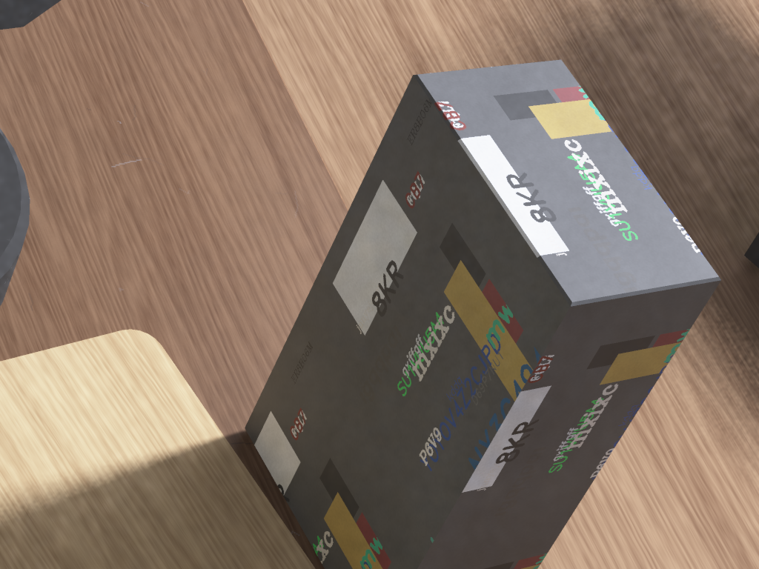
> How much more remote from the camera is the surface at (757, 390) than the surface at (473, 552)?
59.7 inches
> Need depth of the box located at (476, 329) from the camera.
29.0 inches
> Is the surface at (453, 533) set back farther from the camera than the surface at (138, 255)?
no
